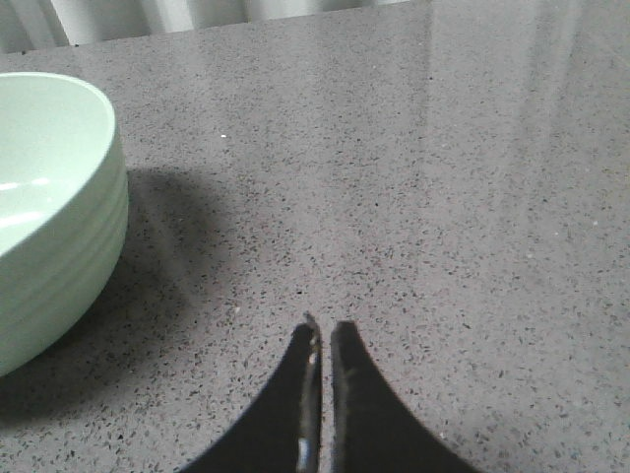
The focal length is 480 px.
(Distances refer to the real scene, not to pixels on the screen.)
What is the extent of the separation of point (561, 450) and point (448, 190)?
17.0 centimetres

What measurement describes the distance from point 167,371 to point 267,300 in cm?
6.2

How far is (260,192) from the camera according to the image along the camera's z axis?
0.34m

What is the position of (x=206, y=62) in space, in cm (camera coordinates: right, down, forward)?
(-11.8, -17.2, 50.9)

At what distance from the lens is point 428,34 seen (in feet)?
1.66

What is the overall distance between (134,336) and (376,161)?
20.1 centimetres

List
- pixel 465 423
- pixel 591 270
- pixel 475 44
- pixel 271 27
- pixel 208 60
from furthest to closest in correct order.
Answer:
pixel 271 27 → pixel 208 60 → pixel 475 44 → pixel 591 270 → pixel 465 423

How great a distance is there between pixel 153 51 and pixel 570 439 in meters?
0.53

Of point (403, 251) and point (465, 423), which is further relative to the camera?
point (403, 251)

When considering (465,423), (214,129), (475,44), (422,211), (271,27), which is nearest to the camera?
(465,423)

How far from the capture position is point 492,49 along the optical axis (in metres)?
0.47

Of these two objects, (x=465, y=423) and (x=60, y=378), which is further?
(x=60, y=378)

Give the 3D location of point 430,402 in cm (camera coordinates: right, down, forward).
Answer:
(5.0, 7.9, 21.7)

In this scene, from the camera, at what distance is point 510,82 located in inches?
16.38

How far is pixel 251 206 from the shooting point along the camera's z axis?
330 mm

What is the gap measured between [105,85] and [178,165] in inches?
7.17

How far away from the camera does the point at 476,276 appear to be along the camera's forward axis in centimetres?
26.6

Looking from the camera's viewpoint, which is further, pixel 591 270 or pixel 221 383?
pixel 591 270

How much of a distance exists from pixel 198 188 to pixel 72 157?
0.08 meters

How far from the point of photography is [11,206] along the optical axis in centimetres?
31.1

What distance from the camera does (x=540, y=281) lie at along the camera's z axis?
0.26 metres

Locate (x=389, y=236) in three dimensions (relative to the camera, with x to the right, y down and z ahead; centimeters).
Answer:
(4.3, 0.7, 29.5)

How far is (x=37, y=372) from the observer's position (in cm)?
24.8
